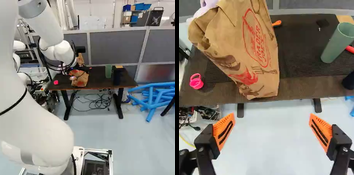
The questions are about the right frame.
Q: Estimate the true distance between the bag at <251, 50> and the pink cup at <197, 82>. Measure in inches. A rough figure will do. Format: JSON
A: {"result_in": 14}
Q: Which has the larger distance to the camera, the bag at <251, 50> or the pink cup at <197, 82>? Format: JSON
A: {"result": "pink cup"}
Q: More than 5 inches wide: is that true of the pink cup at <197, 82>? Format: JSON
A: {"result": false}
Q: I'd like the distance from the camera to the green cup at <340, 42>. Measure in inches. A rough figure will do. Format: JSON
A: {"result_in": 15}
